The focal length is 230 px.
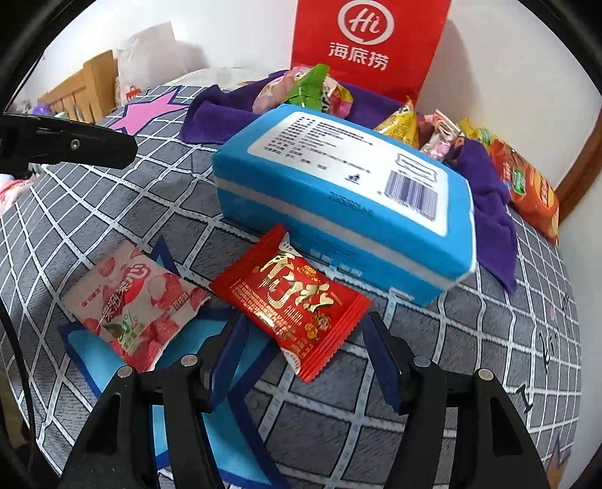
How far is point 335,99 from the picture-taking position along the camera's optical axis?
24.6 cm

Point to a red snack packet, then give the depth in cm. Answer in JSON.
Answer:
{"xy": [294, 296], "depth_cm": 11.1}

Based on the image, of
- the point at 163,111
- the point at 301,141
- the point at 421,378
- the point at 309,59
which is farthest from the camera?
the point at 309,59

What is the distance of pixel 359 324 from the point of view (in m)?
0.127

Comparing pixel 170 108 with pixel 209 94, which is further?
pixel 170 108

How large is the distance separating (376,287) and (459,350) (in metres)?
0.078

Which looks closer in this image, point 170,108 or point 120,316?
point 120,316

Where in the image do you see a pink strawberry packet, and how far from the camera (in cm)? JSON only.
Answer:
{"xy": [131, 301], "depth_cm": 9.5}

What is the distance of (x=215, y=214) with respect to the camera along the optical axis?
15.5cm

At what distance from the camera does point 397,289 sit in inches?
5.29

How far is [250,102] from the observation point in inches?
9.20

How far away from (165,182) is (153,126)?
0.144 metres

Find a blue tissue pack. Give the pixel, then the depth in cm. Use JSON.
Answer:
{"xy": [346, 187], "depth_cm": 10.6}

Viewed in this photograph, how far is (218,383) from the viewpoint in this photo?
0.221ft

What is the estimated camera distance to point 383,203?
104 mm

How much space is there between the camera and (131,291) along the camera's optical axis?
98 millimetres

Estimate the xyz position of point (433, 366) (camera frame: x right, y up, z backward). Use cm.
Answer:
(4.5, -3.9, -6.6)

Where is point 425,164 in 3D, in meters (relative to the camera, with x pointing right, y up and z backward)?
(0.078, 0.060, -0.129)

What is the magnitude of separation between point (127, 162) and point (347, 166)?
0.117m

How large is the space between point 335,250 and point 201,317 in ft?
0.280
